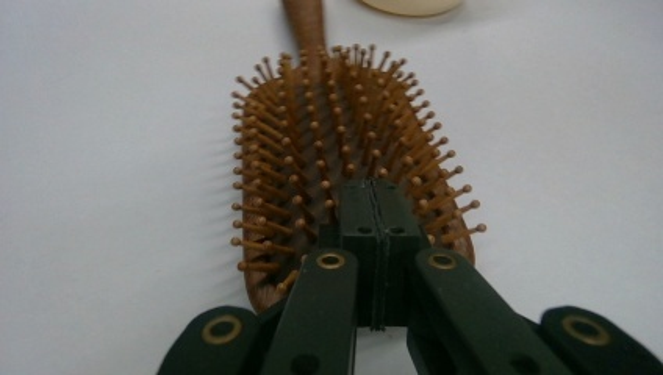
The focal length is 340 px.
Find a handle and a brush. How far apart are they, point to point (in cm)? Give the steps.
Handle: pixel (311, 36), depth ~ 21.8 cm
Brush: pixel (336, 125), depth ~ 15.5 cm
Gap across the image ~ 7.1 cm
Depth gap = 21.8 - 15.5 = 6.3 cm
Total distance = sqrt(gap across the image**2 + depth gap**2) = sqrt(7.1**2 + 6.3**2) = 9.5 cm
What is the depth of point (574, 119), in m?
0.20
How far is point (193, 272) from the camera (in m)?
0.13
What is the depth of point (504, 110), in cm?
19.8
